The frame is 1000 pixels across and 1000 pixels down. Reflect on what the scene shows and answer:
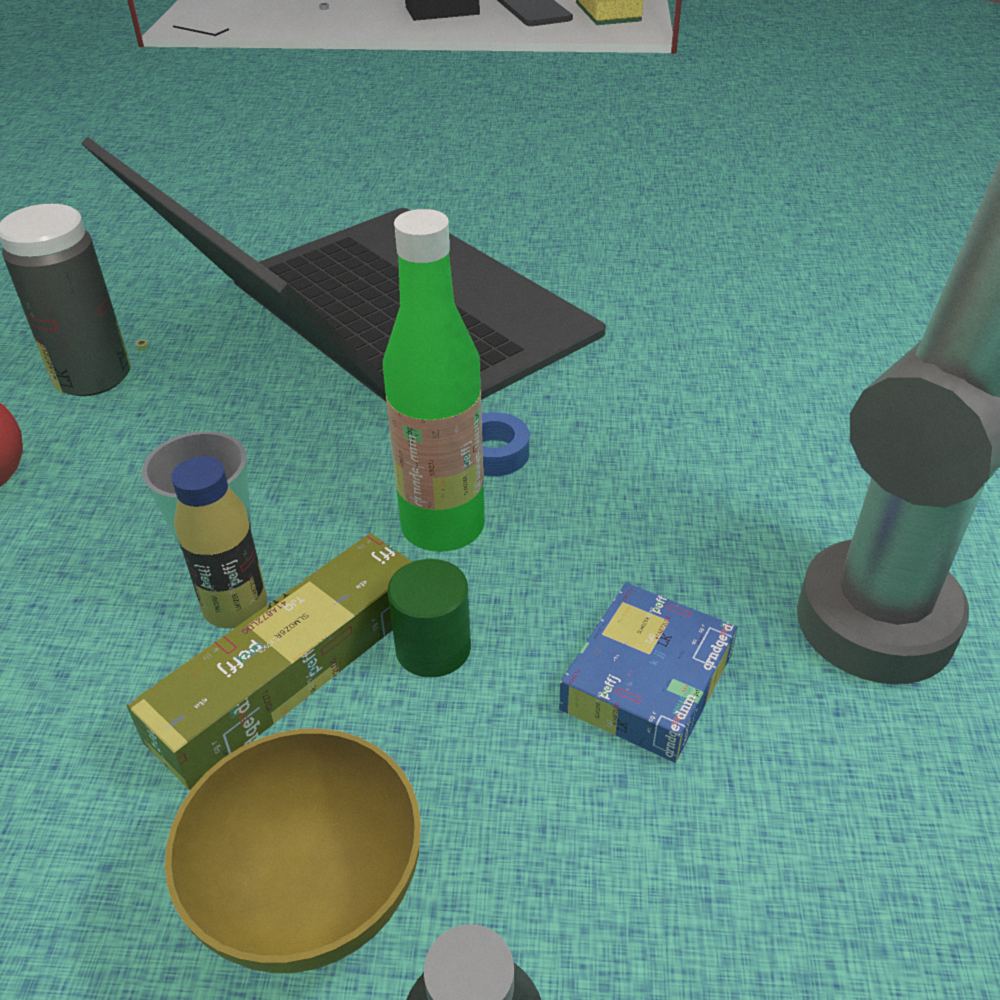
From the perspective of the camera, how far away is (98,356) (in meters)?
0.810

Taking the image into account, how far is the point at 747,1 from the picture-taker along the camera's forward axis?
1576 millimetres

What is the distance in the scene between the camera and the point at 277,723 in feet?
1.945

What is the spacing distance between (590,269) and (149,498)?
1.550ft

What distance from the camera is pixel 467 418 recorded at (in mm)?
629

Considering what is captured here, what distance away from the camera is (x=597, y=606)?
2.155 feet

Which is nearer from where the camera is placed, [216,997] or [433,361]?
[216,997]

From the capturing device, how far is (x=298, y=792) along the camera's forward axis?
1.766ft

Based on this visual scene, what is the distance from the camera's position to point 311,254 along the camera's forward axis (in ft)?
3.207

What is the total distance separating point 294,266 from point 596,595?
48.6cm

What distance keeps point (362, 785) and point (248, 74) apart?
3.752 ft

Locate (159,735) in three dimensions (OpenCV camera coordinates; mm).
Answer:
(-183, 126, 542)

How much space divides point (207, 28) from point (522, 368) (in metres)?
0.979

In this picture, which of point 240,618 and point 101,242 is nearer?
point 240,618

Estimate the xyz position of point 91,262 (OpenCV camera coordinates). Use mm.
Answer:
(-313, -182, 774)

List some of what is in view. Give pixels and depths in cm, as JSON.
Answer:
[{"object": "cylinder", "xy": [430, 617], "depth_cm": 57.7}, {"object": "box", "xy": [268, 662], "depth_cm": 57.7}]

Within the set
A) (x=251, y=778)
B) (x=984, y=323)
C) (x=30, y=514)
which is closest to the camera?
(x=984, y=323)

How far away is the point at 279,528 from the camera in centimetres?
71.5
